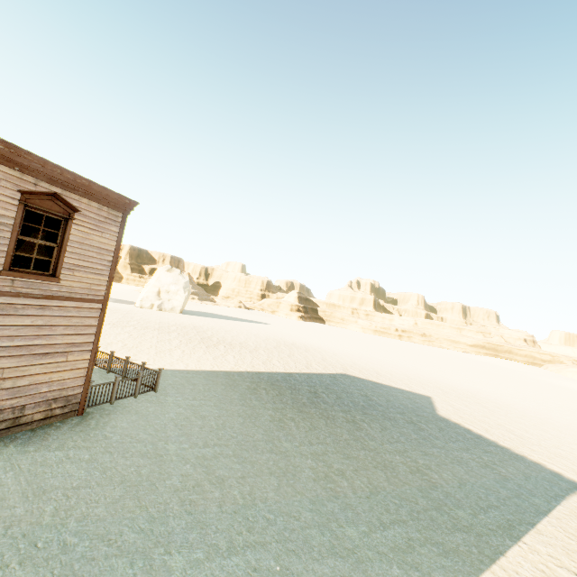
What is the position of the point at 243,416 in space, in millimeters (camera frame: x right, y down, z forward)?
(-1770, 5097, 11445)

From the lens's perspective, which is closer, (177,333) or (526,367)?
(177,333)

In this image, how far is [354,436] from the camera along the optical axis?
11.6 m

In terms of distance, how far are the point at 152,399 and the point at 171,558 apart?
7.19 metres

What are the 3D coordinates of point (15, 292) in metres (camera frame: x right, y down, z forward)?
(-6.76, 0.10, 7.16)

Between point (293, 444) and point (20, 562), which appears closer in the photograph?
point (20, 562)

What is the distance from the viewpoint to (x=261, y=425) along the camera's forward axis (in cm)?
1102

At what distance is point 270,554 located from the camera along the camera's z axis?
549 centimetres

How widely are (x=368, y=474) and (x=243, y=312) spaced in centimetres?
6777

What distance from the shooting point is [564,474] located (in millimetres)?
11875

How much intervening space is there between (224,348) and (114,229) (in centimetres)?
1666

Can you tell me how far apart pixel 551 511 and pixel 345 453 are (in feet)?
20.7

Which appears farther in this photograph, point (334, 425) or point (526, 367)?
point (526, 367)

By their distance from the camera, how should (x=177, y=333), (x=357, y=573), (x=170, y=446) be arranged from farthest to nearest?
(x=177, y=333) → (x=170, y=446) → (x=357, y=573)

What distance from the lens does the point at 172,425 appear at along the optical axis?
9.64 m

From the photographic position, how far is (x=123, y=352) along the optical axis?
17203 mm

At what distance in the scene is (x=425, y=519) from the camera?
736 centimetres

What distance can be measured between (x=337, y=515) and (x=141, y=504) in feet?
14.6

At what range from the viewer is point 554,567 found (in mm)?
6570

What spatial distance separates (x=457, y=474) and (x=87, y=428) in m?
12.2

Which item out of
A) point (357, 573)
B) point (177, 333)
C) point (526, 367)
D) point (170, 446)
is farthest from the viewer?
point (526, 367)

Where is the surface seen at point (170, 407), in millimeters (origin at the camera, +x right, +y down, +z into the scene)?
(-4480, 4548, 10984)

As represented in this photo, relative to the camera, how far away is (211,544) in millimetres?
5441
